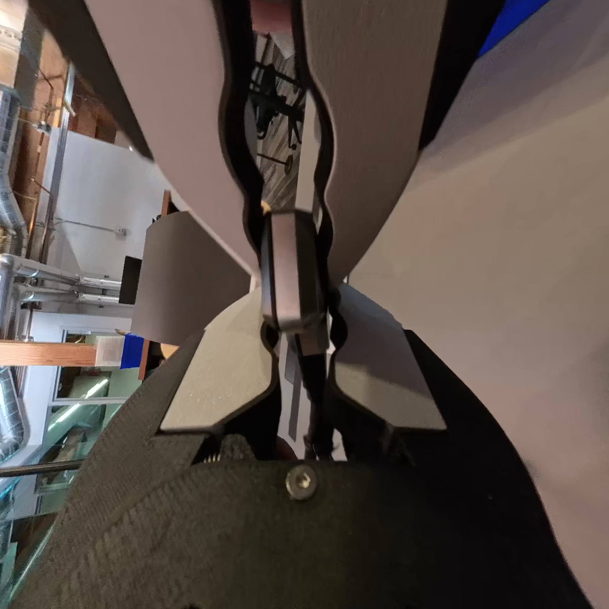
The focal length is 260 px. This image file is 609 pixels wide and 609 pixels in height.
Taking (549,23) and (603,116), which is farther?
(549,23)

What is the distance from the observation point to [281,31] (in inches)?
3.57

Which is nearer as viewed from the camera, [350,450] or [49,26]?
[49,26]

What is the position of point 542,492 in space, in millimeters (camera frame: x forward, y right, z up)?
(206, 192, -152)

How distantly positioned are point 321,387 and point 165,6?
0.113 m

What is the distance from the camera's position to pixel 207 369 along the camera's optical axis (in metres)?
0.077

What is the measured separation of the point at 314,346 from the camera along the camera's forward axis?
94 millimetres

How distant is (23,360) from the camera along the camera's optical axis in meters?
2.148

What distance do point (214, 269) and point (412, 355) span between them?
0.482m

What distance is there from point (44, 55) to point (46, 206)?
2170mm

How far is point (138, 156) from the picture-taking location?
13.586 feet

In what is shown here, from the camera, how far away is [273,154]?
4.180m

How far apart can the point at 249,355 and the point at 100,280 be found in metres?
4.764

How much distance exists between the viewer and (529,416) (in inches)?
8.65

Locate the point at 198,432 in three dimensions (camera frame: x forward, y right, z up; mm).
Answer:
(61, -25, -31)

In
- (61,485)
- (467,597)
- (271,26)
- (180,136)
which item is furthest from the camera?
(61,485)

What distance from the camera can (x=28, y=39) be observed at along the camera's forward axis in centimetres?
242.5

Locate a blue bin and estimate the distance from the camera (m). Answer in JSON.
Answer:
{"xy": [504, 29], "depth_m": 0.266}
